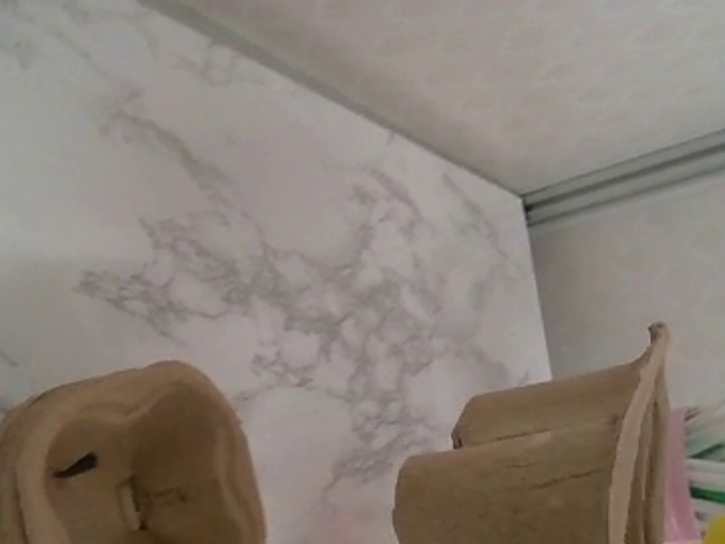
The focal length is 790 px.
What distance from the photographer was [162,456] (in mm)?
310

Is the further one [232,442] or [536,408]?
[232,442]

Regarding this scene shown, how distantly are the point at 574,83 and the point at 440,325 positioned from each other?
0.729 feet

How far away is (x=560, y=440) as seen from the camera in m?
0.135

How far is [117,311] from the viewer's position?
0.366m

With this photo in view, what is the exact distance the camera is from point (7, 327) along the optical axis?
315 millimetres

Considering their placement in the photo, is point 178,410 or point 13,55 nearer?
point 178,410

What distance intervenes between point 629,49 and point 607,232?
0.293 meters

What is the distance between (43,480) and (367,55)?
410 mm

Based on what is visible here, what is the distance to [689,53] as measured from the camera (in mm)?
626

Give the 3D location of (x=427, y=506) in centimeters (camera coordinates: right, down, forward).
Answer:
(1.2, 4.3, 14.4)

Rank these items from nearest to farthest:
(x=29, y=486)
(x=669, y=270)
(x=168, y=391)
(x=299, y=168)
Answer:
(x=29, y=486) → (x=168, y=391) → (x=299, y=168) → (x=669, y=270)

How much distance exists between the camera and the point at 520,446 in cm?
13.9

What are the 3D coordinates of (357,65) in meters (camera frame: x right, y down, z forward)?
(-0.005, -0.150, 0.581)

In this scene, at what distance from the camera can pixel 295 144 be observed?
1.716 feet

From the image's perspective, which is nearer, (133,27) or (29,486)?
(29,486)

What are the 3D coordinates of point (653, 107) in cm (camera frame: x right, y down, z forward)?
(25.4, -14.3, 71.9)

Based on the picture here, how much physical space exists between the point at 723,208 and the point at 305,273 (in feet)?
1.643

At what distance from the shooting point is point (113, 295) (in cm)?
36.6

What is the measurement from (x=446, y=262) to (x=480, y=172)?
0.533 ft

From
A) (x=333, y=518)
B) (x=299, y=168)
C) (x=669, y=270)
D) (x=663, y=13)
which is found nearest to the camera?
(x=333, y=518)

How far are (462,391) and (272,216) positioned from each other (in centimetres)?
23.8

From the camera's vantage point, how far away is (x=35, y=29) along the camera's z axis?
0.366 meters
